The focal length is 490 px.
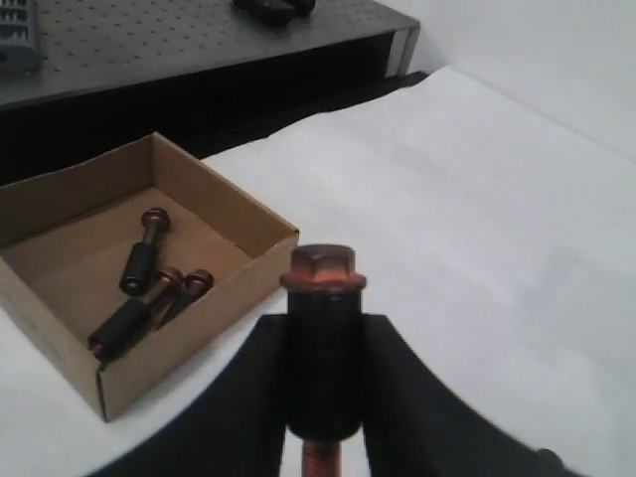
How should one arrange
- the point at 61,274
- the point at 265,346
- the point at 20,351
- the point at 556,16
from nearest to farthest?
the point at 265,346 < the point at 20,351 < the point at 61,274 < the point at 556,16

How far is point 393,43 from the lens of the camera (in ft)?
2.307

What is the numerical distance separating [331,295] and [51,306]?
0.252m

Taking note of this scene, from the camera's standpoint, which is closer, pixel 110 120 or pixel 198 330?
pixel 198 330

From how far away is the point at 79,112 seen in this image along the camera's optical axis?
1.293ft

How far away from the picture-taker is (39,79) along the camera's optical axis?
37.4cm

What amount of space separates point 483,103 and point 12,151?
0.519 metres

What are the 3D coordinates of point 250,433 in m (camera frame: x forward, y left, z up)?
(0.070, 0.010, -0.030)

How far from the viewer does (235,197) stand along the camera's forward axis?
1.112 feet

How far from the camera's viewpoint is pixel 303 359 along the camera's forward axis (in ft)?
0.333

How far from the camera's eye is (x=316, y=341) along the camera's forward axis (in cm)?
10.0

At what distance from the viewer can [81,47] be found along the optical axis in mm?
424

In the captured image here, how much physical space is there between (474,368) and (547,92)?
47.2cm

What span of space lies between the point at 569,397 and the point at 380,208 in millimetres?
196

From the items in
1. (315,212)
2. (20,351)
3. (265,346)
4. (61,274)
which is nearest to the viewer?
(265,346)

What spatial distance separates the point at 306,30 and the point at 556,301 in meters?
0.388

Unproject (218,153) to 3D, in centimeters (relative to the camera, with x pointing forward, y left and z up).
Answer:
(45.2, 9.3, 5.9)

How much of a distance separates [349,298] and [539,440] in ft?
0.822

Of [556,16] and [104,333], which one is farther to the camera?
[556,16]

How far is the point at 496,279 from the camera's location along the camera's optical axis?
386mm

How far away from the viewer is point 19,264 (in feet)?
1.009

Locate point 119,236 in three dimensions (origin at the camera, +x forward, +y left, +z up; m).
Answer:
(0.342, 0.138, -0.013)

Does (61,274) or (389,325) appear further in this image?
(61,274)
